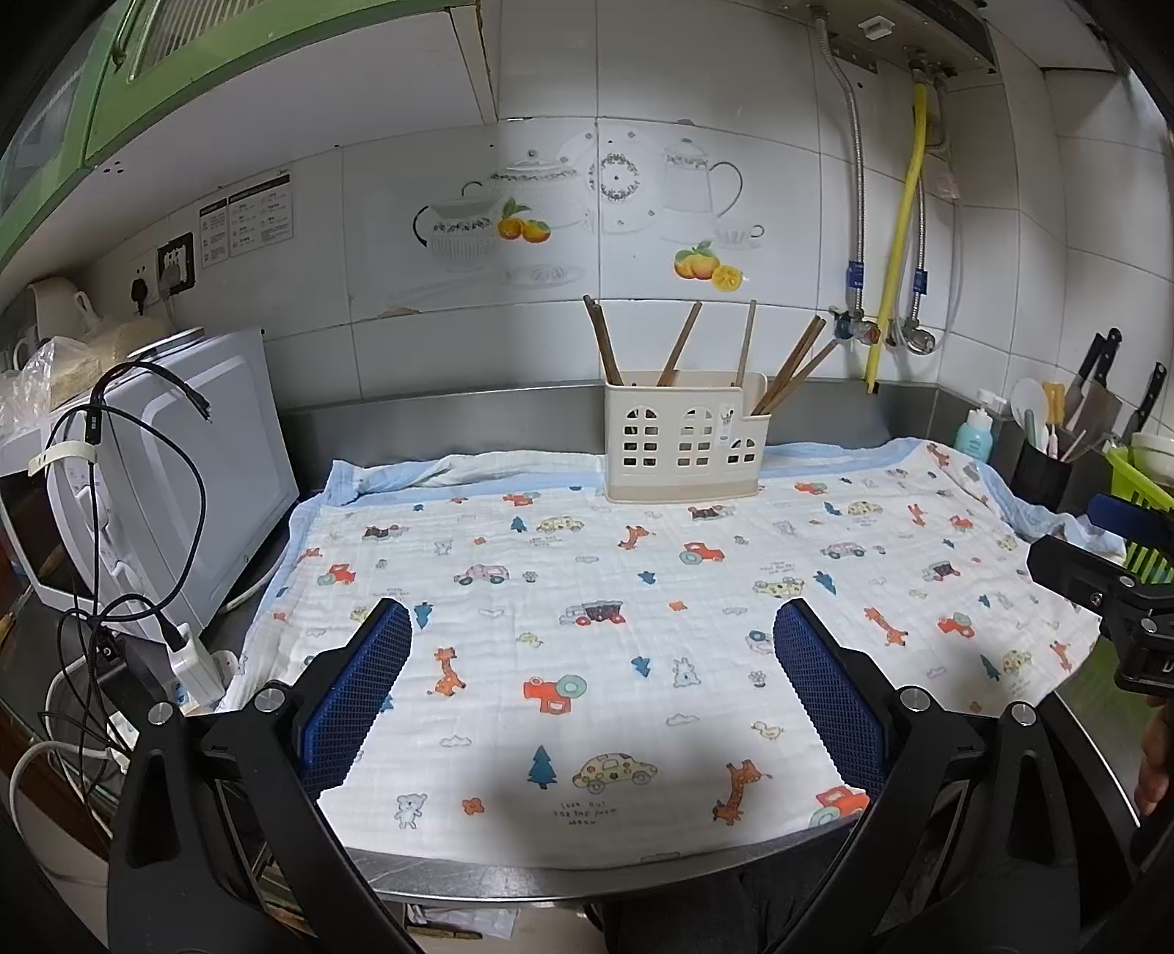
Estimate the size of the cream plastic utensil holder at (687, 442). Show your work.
Actual size ~ 15.6 cm
Edges: (687, 371), (687, 502)
Size in the image = 502 - 371 = 131 px
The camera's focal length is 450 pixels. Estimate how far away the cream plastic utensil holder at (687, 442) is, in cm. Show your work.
Distance = focal length * actual size / size in the image = 450 * 15.6 / 131 = 53.6 cm
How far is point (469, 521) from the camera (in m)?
0.497
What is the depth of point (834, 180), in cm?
49.8
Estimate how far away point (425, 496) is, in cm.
54.6
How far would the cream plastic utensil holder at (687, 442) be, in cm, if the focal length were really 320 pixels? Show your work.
Distance = focal length * actual size / size in the image = 320 * 15.6 / 131 = 38.1 cm
